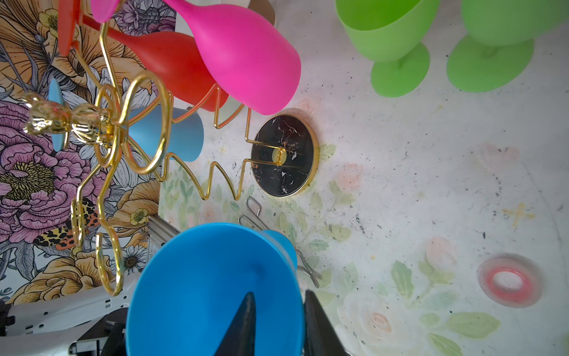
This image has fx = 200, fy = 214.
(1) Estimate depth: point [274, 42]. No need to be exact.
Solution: Depth: 20 centimetres.
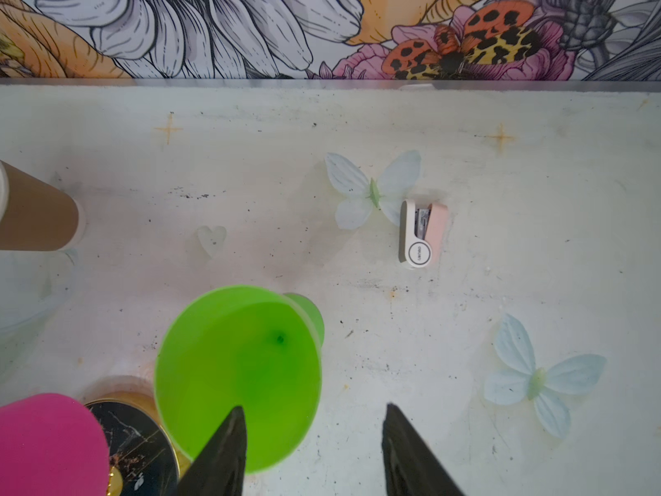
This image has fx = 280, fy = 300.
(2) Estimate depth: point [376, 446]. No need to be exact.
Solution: Depth: 27 centimetres.
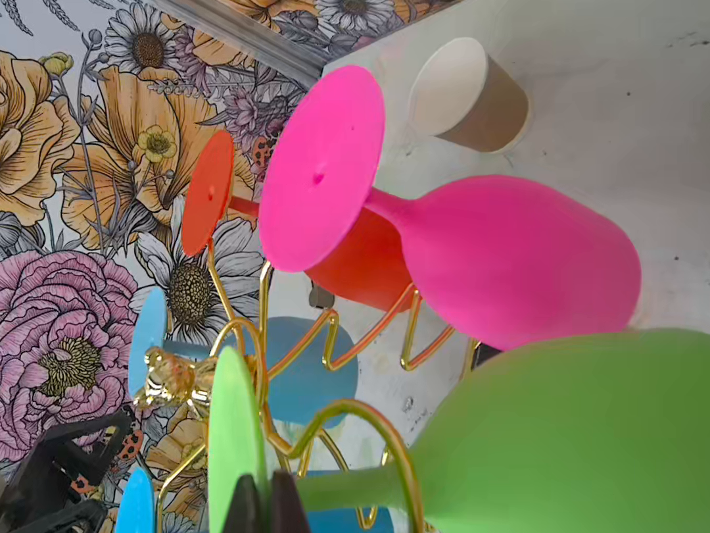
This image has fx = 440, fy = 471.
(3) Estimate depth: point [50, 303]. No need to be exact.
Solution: Depth: 62 centimetres.
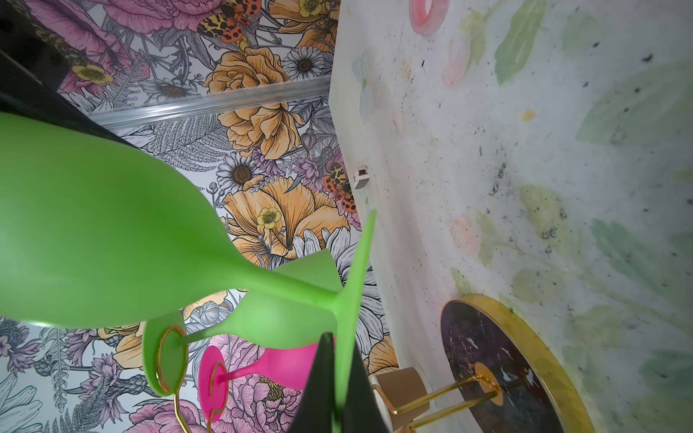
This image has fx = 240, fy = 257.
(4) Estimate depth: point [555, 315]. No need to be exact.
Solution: Depth: 18 centimetres.
